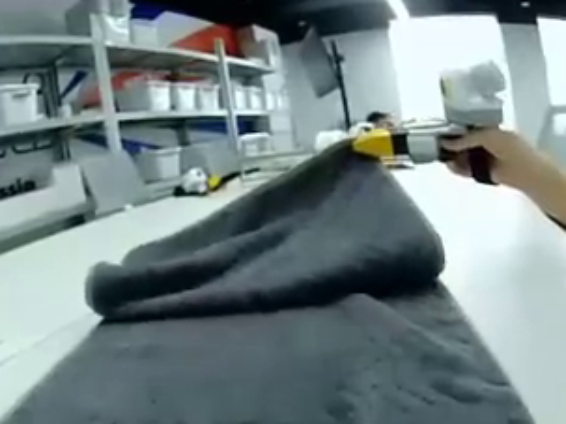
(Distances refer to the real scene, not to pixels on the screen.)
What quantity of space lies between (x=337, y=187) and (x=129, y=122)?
3416 mm

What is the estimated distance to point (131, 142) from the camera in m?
3.459

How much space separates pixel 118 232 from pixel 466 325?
76.1cm

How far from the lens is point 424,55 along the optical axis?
582.8 centimetres

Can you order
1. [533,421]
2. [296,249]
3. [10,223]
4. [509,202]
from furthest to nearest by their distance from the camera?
[10,223]
[509,202]
[296,249]
[533,421]

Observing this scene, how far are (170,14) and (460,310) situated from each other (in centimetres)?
472.9

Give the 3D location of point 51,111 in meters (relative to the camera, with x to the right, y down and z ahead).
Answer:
(-1.720, -0.866, 2.617)

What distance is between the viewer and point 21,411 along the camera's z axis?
19.0 centimetres

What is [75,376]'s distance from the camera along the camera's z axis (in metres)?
0.238

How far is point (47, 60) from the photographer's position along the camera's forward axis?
8.021 ft

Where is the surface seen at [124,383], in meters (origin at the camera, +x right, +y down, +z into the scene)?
(-0.105, 0.114, 0.231)

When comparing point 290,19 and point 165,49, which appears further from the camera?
point 290,19

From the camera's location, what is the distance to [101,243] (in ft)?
2.459

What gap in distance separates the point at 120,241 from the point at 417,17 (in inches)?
257.62

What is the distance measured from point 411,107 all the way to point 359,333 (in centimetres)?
642.7

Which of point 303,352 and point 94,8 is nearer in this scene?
point 303,352

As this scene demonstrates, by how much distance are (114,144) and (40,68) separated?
1.033 m

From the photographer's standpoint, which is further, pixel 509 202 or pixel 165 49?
pixel 165 49

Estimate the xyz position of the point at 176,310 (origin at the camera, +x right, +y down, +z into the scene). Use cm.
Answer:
(-9.6, 8.9, 34.1)

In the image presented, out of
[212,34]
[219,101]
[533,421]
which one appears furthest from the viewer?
[212,34]

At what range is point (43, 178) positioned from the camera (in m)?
2.477

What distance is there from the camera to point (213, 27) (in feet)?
16.057

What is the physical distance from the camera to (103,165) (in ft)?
7.440
